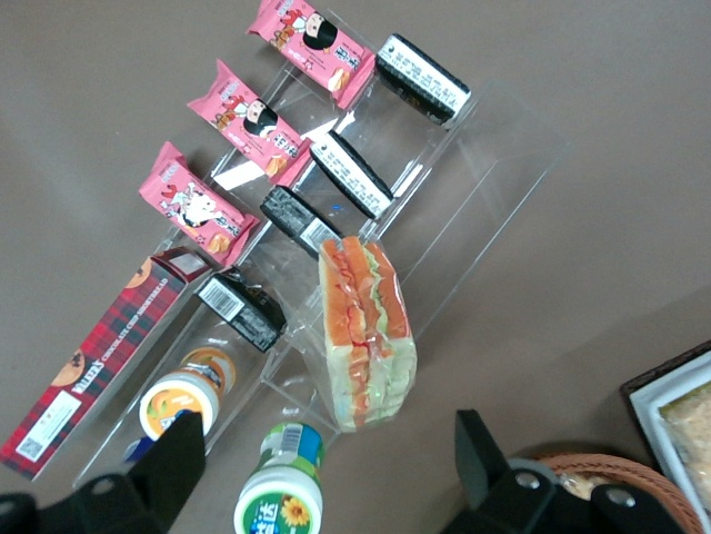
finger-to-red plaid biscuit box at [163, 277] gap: 0.263 meters.
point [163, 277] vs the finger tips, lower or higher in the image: Higher.
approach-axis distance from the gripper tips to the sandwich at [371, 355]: 0.074 meters.
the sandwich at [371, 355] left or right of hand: Right.
